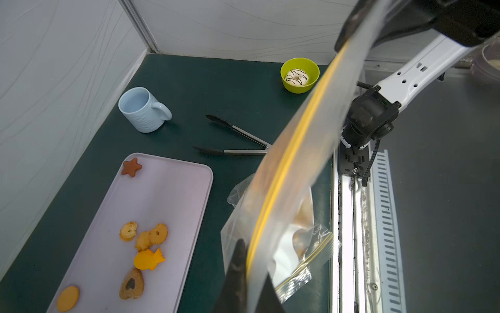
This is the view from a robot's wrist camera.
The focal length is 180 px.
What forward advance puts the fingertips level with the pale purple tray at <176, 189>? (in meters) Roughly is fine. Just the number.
0.30
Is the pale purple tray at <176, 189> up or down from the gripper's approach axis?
down
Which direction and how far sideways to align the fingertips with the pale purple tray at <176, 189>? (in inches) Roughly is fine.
left by 7
